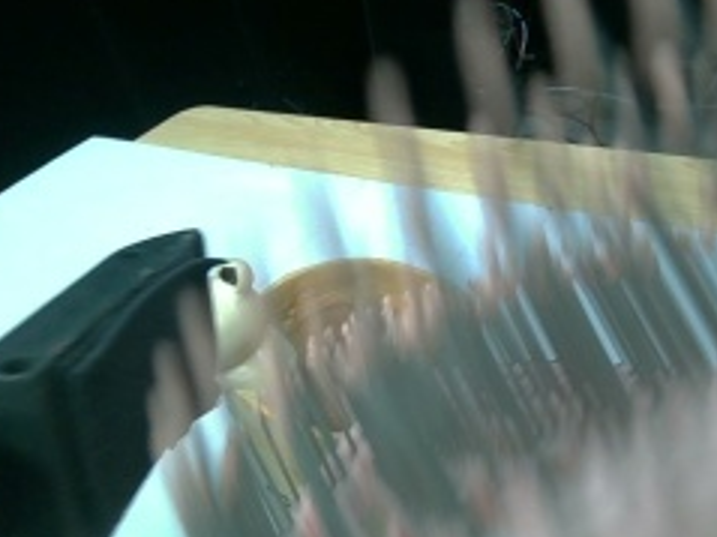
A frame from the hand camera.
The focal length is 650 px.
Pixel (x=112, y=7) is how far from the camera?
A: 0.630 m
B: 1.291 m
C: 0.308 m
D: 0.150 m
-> B
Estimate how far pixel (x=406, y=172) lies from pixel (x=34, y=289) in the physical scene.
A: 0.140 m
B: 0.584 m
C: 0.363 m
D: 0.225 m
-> D
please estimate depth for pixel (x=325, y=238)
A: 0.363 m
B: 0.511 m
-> A
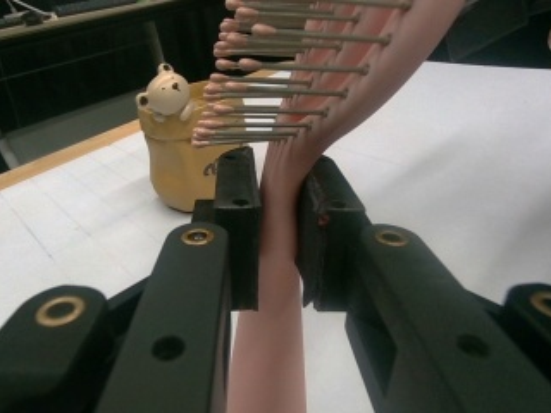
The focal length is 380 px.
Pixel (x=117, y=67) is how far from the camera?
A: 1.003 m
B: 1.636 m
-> B
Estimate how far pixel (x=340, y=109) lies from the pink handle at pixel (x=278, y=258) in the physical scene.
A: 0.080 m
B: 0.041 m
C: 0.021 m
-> B
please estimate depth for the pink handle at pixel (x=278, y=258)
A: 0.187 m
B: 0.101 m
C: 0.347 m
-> B
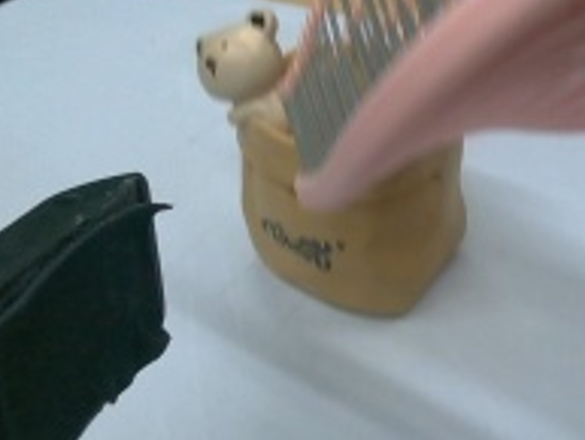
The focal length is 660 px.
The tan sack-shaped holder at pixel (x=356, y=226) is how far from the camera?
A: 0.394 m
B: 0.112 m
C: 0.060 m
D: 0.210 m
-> D
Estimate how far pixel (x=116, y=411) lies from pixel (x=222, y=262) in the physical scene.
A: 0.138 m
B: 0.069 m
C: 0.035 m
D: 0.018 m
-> B
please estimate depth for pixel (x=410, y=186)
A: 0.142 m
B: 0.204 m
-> B
